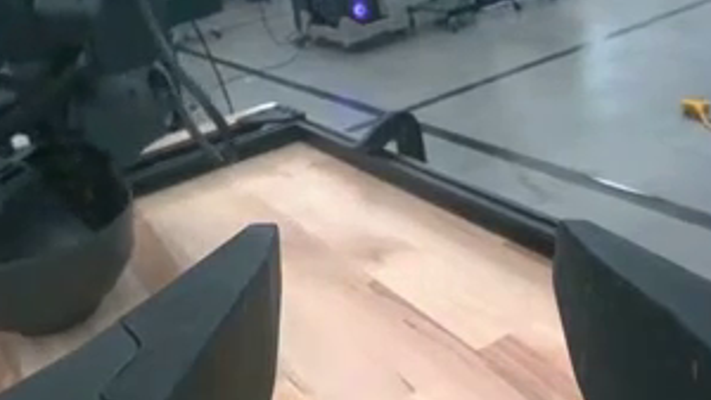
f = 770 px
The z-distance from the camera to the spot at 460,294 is 0.5 m.
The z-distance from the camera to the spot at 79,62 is 0.5 m.
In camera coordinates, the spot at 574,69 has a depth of 3.7 m.
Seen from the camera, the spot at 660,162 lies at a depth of 2.6 m.
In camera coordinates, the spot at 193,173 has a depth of 0.8 m.
